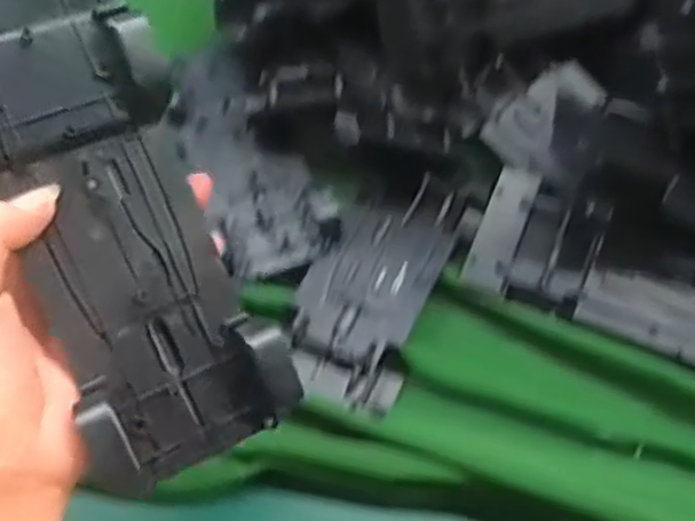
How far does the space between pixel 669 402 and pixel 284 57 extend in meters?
0.31

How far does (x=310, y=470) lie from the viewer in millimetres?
371

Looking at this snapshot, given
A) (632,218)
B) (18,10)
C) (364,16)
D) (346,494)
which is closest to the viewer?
(18,10)

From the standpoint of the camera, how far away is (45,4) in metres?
0.28

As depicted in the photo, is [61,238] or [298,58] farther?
[298,58]

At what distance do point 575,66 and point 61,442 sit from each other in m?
0.36

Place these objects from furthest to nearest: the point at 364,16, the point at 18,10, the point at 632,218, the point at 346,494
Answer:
the point at 364,16 > the point at 632,218 > the point at 346,494 > the point at 18,10

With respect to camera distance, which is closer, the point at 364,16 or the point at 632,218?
the point at 632,218

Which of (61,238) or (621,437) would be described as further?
(621,437)

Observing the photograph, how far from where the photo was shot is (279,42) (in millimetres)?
481

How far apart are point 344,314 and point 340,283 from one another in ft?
0.07

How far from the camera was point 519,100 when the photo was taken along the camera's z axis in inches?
18.65

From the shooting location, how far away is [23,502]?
10.42 inches

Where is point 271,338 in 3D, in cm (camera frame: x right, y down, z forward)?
(-2.9, 3.0, 29.1)

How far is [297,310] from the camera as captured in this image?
0.42 meters

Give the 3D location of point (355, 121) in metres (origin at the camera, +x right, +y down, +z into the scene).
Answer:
(0.005, -0.083, 0.460)

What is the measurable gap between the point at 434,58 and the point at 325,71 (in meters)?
0.07

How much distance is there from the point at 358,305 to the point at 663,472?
182mm

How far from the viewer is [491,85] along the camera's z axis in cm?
48.0

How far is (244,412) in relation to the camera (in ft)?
1.00

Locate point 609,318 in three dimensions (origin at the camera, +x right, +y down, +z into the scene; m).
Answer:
(0.145, 0.032, 0.411)

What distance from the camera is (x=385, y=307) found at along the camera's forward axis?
16.48 inches

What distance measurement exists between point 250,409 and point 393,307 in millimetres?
136
